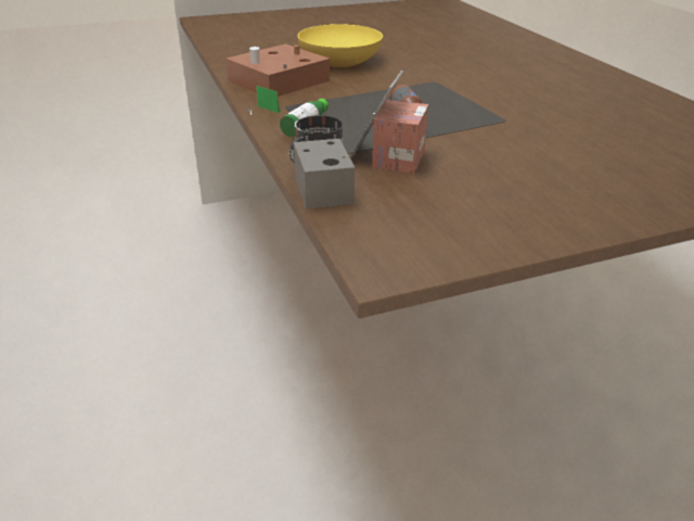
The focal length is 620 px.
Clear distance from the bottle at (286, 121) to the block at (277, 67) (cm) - 15.8 cm
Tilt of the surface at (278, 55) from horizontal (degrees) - 2°
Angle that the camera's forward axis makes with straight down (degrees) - 56°
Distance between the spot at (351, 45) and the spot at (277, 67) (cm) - 39.7 cm
